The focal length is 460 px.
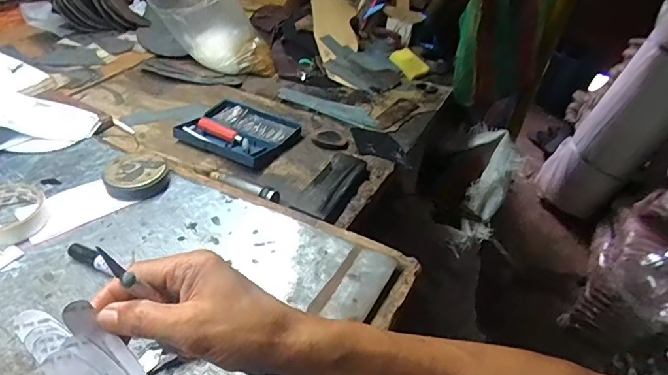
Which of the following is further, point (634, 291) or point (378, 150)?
point (634, 291)

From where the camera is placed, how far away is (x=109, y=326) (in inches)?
11.44

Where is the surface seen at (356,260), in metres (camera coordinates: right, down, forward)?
(0.024, 0.077, 0.491)

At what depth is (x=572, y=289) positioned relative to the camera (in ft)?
5.418

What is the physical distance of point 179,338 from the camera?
277mm

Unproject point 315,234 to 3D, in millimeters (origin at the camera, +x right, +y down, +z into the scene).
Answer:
(-21, 53, 524)

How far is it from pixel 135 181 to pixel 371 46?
0.665 m

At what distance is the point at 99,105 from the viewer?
0.803 m

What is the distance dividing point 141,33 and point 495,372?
0.978m

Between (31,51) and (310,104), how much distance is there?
1.854ft

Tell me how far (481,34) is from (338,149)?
0.485 m

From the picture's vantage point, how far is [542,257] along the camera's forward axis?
5.929 ft

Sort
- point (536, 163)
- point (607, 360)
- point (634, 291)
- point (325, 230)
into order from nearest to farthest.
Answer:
point (325, 230)
point (634, 291)
point (607, 360)
point (536, 163)

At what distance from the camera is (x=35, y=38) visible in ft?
3.096

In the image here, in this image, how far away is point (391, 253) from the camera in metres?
0.506

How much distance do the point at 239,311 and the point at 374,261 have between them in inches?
8.87

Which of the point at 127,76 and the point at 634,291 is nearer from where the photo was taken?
the point at 127,76

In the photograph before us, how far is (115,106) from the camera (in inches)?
31.43

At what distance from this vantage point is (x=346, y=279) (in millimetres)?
473

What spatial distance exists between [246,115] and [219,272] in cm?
50.8

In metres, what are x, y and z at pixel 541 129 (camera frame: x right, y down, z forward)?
(1.086, -0.303, 2.425)

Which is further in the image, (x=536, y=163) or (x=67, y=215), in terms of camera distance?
(x=536, y=163)

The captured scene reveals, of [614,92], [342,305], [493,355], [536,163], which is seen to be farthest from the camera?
[536,163]
